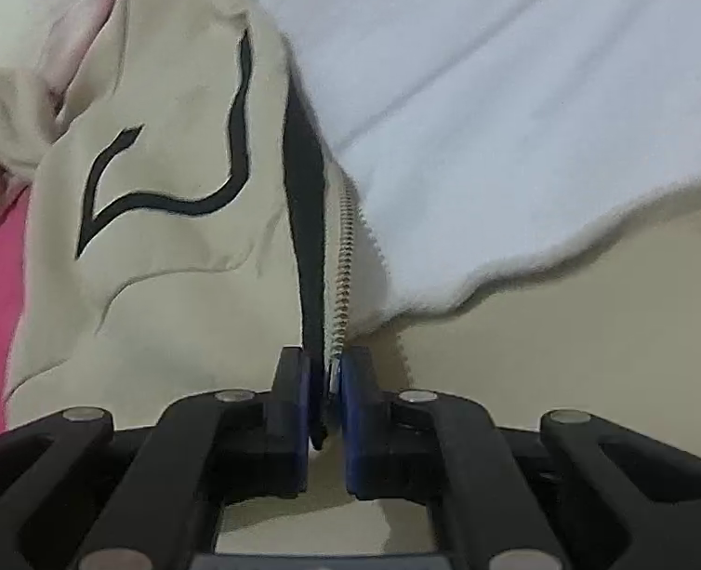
<question>distance camera the spot at <503, 504></question>
<answer>The spot at <503, 504> sits about 0.071 m away.</answer>
<question>distance camera the spot at <443, 318></question>
<answer>The spot at <443, 318> sits about 0.181 m away.</answer>
<question>distance camera the spot at <624, 76></question>
<answer>The spot at <624, 76> sits about 0.169 m away.</answer>
<question>distance camera the spot at <435, 86></question>
<answer>The spot at <435, 86> sits about 0.228 m away.</answer>
<question>distance camera the spot at <488, 11></question>
<answer>The spot at <488, 11> sits about 0.228 m away.</answer>
<question>distance camera the spot at <478, 175></question>
<answer>The spot at <478, 175> sits about 0.193 m away.</answer>
<question>Taking 0.1 m as the threshold, is the spot at <423, 275> beyond it from the camera? (Y/N)</question>
<answer>Y</answer>
<question>Straight-line distance, the spot at <503, 504> to the spot at <478, 175>?</question>
<answer>That's roughly 0.135 m.</answer>
